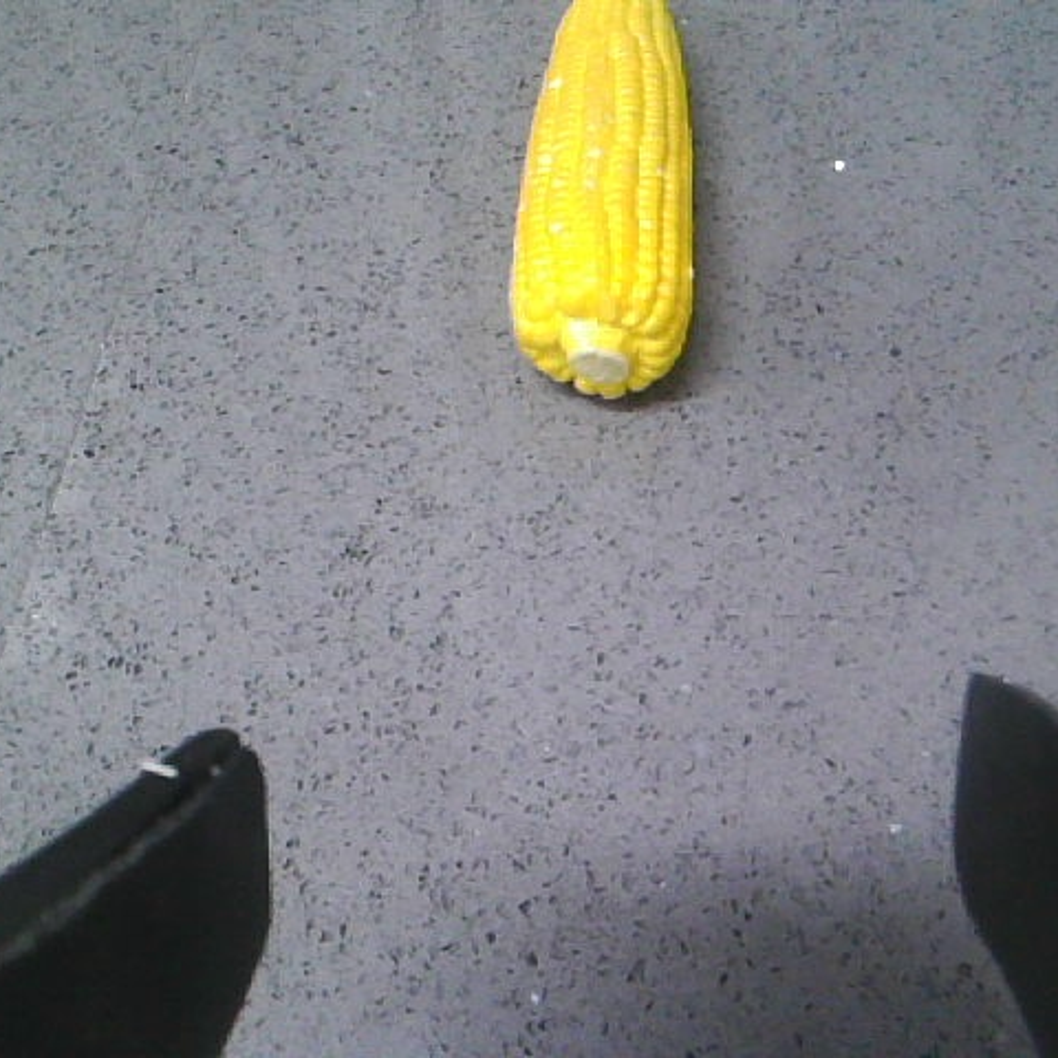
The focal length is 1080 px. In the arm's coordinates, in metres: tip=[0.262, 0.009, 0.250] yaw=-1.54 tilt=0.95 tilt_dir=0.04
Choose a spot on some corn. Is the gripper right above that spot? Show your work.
Corn: at (600, 274)
Spot straight below the gripper: (631, 1021)
Error right in the picture ≈ -0.004 m
Error up in the picture ≈ 0.169 m
Picture right, in the arm's axes = (cos(yaw), sin(yaw)) = (cos(-1.54), sin(-1.54)) = (0.031, -1.000)
Picture up, in the arm's axes = (-sin(yaw), cos(yaw)) = (1.000, 0.031)
Move = error right · picture right + error up · picture up = -0.004 · (0.031, -1.000) + 0.169 · (1.000, 0.031) = (0.169, 0.009) m
Goal = tip + move = (0.262, 0.009) + (0.169, 0.009) = (0.431, 0.018) m
Distance to move = √(0.169² + 0.009²) = 0.169 m
Lined up (within 0.02 m)? 0.169 ≥ 0.02, so no
